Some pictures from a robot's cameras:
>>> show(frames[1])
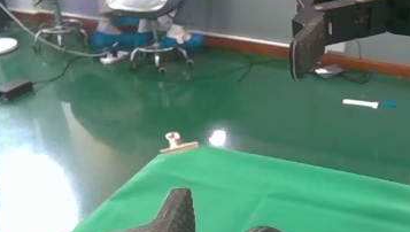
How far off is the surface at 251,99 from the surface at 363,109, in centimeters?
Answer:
Approximately 61 cm.
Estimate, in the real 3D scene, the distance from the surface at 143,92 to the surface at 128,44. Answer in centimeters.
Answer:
Approximately 50 cm.
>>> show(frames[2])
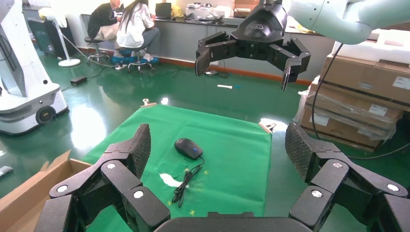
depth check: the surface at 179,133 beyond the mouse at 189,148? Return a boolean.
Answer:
True
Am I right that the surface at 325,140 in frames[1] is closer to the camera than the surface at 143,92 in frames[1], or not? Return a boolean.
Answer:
True
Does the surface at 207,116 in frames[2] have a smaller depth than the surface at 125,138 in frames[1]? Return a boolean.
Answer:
True
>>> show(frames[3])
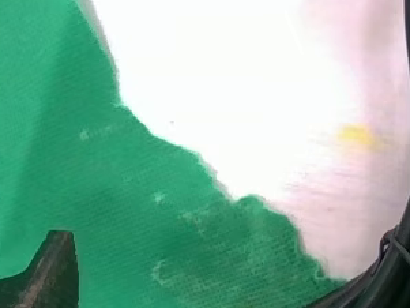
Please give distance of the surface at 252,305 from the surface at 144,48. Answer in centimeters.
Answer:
Approximately 8 cm.
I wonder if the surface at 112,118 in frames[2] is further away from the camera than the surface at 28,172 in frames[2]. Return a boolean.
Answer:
True
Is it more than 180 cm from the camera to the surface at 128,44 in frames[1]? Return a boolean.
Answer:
True
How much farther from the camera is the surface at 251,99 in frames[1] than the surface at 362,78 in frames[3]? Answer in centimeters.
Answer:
262 cm.
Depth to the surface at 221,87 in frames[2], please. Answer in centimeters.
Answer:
Approximately 268 cm.
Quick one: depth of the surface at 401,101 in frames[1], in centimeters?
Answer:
Approximately 267 cm.
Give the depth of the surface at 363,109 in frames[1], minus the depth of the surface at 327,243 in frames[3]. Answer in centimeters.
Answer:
242 cm.
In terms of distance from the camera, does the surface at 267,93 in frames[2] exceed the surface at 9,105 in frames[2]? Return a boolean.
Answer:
True
